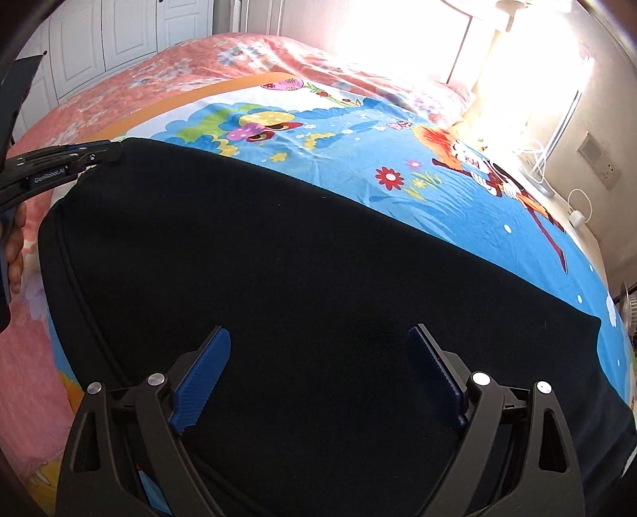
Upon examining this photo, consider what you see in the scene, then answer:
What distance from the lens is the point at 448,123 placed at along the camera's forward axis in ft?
1.367

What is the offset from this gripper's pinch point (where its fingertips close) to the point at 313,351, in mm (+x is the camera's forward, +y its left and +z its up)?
(-10, 5, -8)

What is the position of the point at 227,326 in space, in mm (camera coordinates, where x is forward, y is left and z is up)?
(122, 50, -33)

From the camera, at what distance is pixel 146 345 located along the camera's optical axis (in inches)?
4.24

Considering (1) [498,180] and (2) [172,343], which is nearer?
(2) [172,343]

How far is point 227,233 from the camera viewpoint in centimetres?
15.1

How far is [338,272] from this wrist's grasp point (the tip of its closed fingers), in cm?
3.5

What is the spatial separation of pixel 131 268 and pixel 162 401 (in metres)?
0.113

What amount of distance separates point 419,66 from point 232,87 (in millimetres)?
600

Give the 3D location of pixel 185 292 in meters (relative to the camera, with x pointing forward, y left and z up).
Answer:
(0.128, 0.079, -0.017)

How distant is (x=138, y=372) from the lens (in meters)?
0.099

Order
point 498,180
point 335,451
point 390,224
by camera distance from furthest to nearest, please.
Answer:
point 498,180
point 390,224
point 335,451

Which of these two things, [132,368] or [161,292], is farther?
[161,292]

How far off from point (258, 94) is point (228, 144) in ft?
0.639

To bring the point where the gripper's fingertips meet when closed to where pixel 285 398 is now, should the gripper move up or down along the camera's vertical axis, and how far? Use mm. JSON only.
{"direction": "down", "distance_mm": 29}

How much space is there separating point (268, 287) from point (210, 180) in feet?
0.334

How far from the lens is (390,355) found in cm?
11.9

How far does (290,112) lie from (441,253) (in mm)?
337

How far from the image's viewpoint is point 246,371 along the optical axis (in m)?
0.111

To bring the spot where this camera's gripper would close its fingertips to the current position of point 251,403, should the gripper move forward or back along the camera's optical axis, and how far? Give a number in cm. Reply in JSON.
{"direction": "back", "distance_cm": 2.6}

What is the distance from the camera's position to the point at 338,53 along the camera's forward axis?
2.208 feet

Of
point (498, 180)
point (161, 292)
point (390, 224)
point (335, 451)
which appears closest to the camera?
point (335, 451)

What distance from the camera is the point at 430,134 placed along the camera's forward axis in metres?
0.341

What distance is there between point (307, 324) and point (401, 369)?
0.182 feet

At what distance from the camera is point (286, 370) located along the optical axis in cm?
11.3

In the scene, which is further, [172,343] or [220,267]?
[220,267]

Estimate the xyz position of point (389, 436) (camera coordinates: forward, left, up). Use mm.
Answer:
(98, -35, -88)
